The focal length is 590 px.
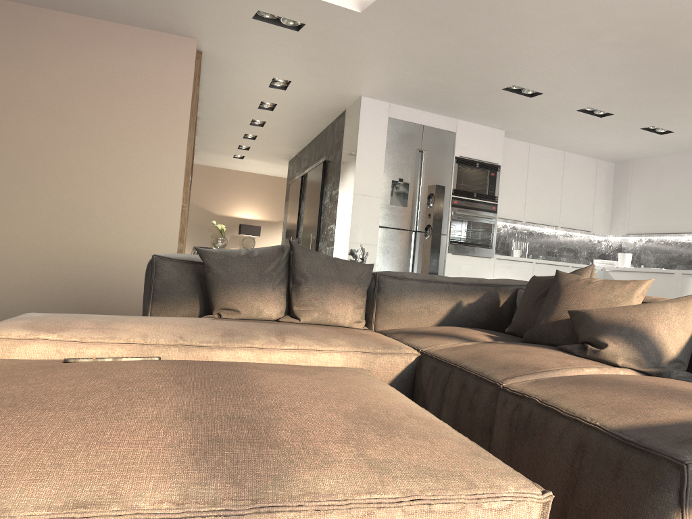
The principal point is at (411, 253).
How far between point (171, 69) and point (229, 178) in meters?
7.38

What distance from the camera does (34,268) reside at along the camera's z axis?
458 centimetres

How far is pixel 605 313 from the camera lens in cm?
218

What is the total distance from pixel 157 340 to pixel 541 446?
4.42 ft

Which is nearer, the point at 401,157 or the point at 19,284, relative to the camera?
the point at 19,284

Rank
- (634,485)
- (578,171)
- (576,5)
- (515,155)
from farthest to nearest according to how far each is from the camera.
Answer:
1. (578,171)
2. (515,155)
3. (576,5)
4. (634,485)

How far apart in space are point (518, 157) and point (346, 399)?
675cm

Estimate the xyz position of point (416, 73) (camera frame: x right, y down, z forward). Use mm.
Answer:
(49, -1631, 5400)

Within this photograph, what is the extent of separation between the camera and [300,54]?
5.15 m

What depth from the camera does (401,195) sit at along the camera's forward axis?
6.62 m

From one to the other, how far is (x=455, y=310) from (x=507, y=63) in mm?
2664

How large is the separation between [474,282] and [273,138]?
6.20 meters

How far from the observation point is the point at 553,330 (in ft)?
7.98

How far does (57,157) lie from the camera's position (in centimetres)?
463

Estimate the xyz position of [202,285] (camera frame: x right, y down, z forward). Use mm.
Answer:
(-966, 148, 2747)

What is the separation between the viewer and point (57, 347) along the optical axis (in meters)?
1.94

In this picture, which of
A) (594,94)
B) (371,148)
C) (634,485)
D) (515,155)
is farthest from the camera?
(515,155)

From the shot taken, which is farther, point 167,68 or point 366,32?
point 167,68

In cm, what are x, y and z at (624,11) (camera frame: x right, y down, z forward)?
(138, -157, 385)

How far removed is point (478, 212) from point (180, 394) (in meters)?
6.09

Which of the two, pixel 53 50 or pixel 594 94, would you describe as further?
pixel 594 94

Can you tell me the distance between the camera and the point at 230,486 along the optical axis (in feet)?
2.57

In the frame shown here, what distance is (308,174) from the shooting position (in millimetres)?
8443
